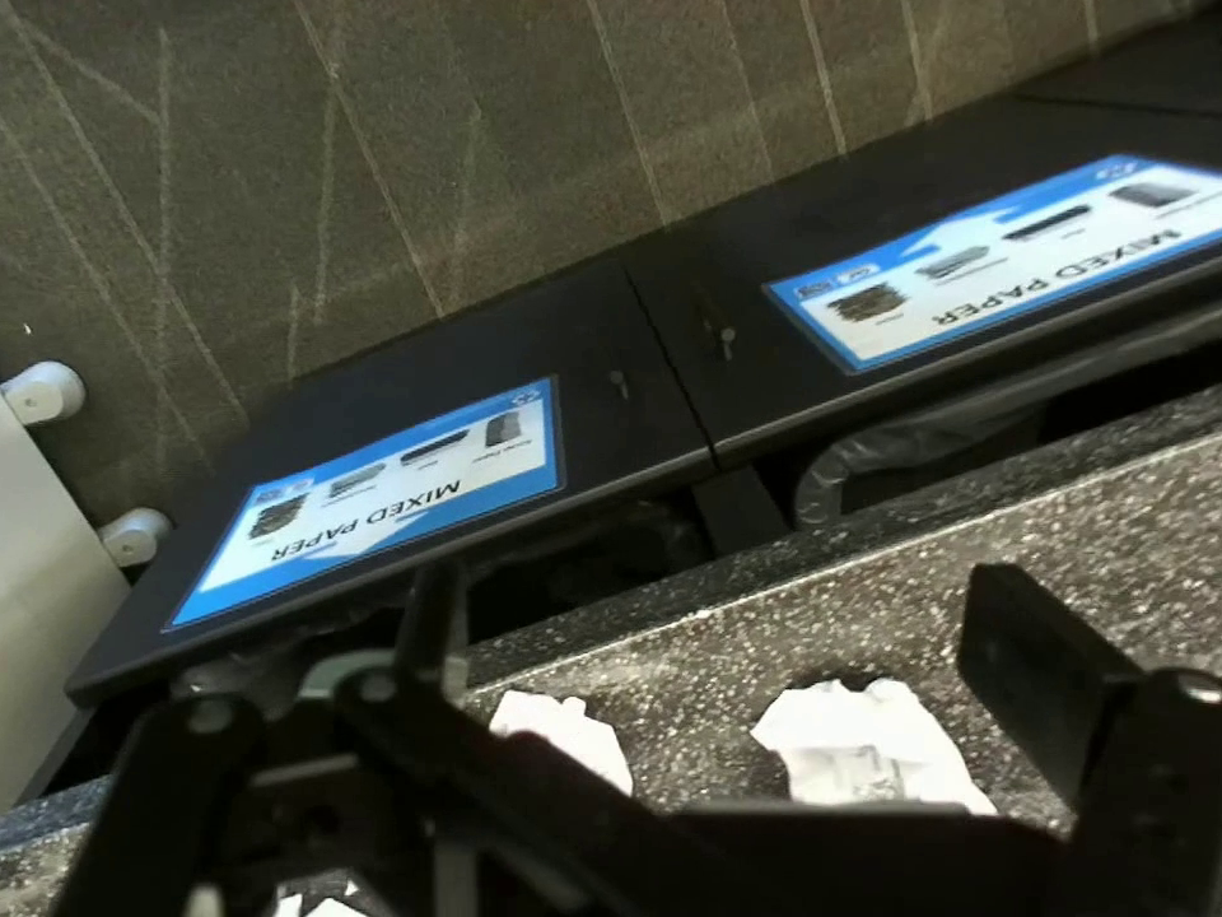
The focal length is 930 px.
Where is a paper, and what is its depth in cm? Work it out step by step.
Position in the image: (862, 743)
Edges: (753, 735), (957, 748)
Apparent size = sqrt((957 - 753)^2 + (748 - 735)^2) = 204 px
Actual size: about 8.2 cm
Depth = focal length * actual size / apparent size = 930 * 8.2 / 204 = 37.4 cm
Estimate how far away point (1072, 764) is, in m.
0.12
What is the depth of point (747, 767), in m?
0.42
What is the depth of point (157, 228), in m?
1.15
